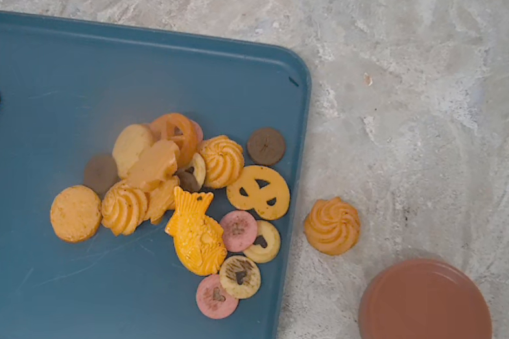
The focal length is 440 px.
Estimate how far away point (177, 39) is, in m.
0.385
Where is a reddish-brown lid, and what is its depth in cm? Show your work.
Pixel: (423, 306)
Endpoints: (359, 324), (491, 324)
Size in the image = 491 − 359 = 132 px
Real size ≈ 8.7 cm
Depth = focal length × real size / size in the image = 440 × 8.7 / 132 = 29.0 cm
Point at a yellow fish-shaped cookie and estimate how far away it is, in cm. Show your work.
Pixel: (194, 230)
Endpoints: (183, 191), (205, 275)
Size in the image = √((205 − 183)² + (275 − 191)²) = 87 px
Real size ≈ 5.9 cm
Depth = focal length × real size / size in the image = 440 × 5.9 / 87 = 29.8 cm
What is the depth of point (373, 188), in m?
0.342
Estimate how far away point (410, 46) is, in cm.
37.3
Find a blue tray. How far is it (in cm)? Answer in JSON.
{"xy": [91, 308], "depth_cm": 32.8}
